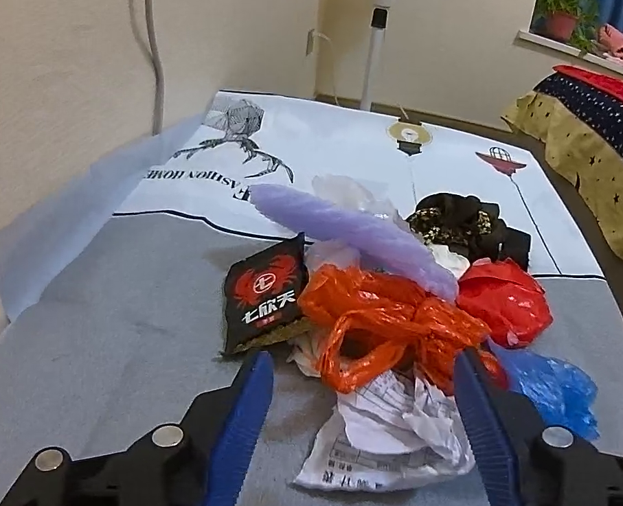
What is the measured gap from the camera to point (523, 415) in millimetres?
78

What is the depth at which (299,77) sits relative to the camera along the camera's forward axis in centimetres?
123.3

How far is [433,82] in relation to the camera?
4.894 feet

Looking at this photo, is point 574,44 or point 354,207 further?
point 574,44

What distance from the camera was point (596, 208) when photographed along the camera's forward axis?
678 mm

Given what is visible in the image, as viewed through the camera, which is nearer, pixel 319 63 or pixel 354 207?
pixel 354 207

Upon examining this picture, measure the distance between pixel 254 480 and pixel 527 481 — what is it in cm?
15.8

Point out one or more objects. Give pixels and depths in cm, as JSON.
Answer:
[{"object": "red bag", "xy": [506, 303], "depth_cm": 27.1}, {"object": "blue plastic bag", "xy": [554, 385], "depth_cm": 19.0}, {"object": "orange plastic bag", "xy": [386, 327], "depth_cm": 19.8}, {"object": "low grey mattress", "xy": [104, 406], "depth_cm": 20.7}, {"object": "black snack packet", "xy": [266, 303], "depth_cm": 25.4}]

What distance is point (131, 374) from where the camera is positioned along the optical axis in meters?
0.227

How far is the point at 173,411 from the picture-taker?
212 mm

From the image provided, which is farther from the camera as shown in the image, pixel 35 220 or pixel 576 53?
pixel 576 53

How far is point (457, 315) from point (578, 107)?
0.862 meters

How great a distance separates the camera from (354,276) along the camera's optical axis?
0.217 meters

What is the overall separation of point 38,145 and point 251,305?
0.196m

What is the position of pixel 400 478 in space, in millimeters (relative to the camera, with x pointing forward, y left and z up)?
(169, -38, -103)

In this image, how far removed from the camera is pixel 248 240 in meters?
0.346

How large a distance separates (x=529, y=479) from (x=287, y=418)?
0.171 meters

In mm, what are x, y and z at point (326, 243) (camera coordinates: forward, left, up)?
(261, -9, 6)
